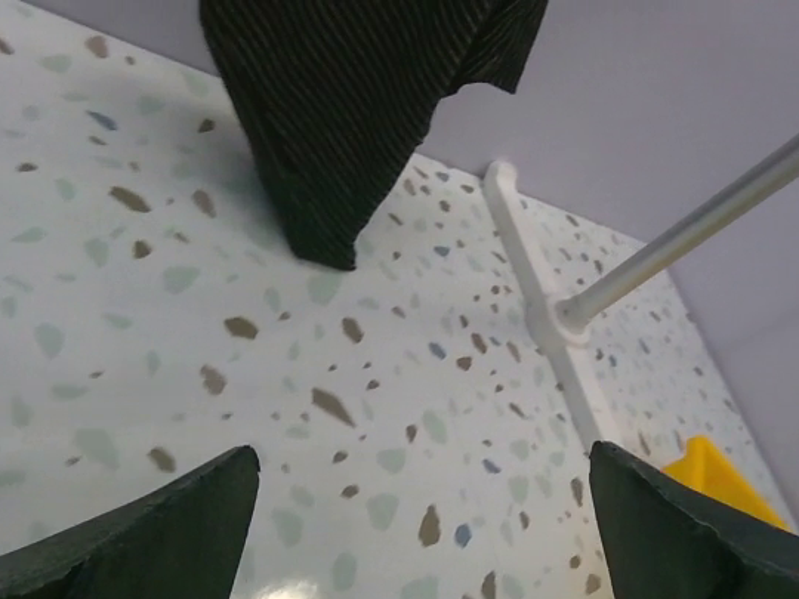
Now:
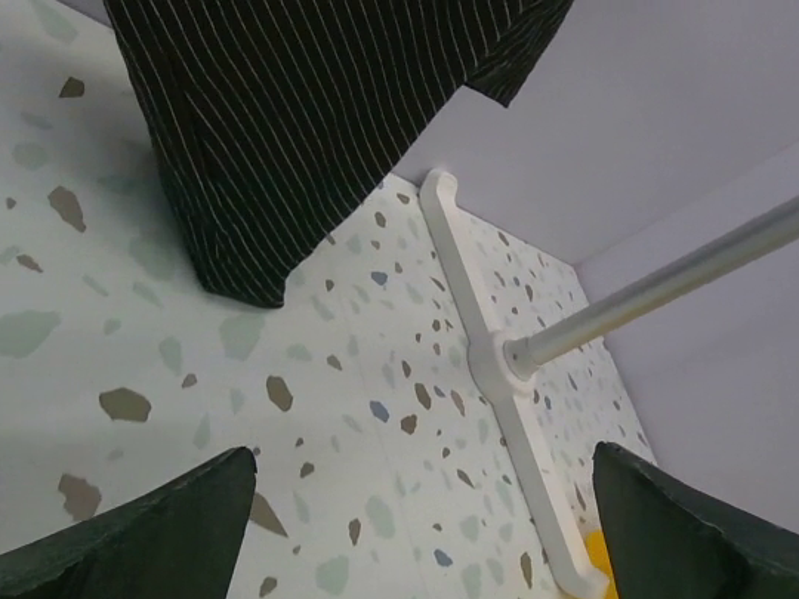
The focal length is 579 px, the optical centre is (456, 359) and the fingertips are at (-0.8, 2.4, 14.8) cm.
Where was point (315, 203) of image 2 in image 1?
[364, 182]
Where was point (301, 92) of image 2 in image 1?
[340, 100]
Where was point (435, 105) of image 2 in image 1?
[434, 97]
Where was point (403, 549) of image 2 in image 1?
[454, 453]
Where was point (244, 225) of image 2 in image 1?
[316, 202]
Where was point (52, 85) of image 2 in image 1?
[194, 125]
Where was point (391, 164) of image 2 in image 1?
[414, 147]
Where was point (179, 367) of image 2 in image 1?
[278, 307]
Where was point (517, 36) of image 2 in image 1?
[499, 35]
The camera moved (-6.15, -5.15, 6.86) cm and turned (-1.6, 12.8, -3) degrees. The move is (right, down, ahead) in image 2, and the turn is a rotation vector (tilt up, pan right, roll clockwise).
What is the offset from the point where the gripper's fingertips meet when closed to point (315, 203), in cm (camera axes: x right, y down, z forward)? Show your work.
In image 1: (364, 182)
Lens distortion: small
Without the rotation = (364, 182) rotated by (1.6, -12.8, 3) degrees = (233, 144)
Shift in x = 233 - 315 = -82 px
Pixels from centre = 233 - 456 = -223 px
Depth = (focal length * move right - pixels from centre * move ahead) / shift = (579 * (-6.15) - (-223) * 6.86) / (-82) = (-3560.85 - (-1529.78)) / (-82) = -2031.07 / (-82) = 24.8 cm
Right of the camera = (x - centre x) * depth / focal length = (315 - 456) * 24.8 / 579 = -6.0 cm
Down from the camera = (y - centre y) * depth / focal length = (203 - 359) * 24.8 / 579 = -6.7 cm
Offset = (right, down, depth) - fingertips = (-6.0, -6.7, 24.8) - (-0.8, 2.4, 14.8) = (-5.2, -9.1, 10.0) cm
Between the fingers? no
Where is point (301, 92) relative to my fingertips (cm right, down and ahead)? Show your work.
In image 1: (340, 100)
Lens distortion: small
Without the rotation = (340, 100) rotated by (1.6, -12.8, 3) degrees = (210, 51)
Shift in x = 210 - 301 = -91 px
Pixels from centre = 210 - 456 = -246 px
Depth = (focal length * move right - pixels from centre * move ahead) / shift = (579 * (-6.15) - (-246) * 6.86) / (-91) = (-3560.85 - (-1687.56)) / (-91) = -1873.29 / (-91) = 20.6 cm
Right of the camera: about -5.6 cm
Down from the camera: about -9.6 cm
Offset = (right, down, depth) - fingertips = (-5.6, -9.6, 20.6) - (-0.8, 2.4, 14.8) = (-4.8, -12.0, 5.8) cm
Between the fingers? no
